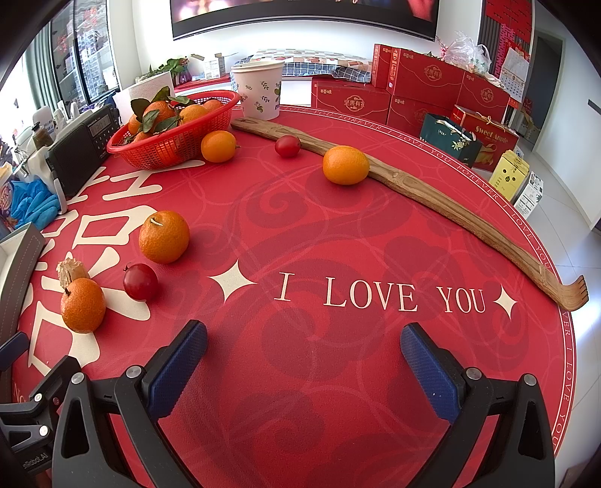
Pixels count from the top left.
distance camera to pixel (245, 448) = 7.7 cm
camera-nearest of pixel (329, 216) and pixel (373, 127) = pixel (329, 216)
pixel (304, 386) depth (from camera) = 9.7 cm
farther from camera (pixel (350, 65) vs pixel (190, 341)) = pixel (350, 65)
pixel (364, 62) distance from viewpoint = 98.7 cm
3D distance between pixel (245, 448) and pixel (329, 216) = 15.0 cm
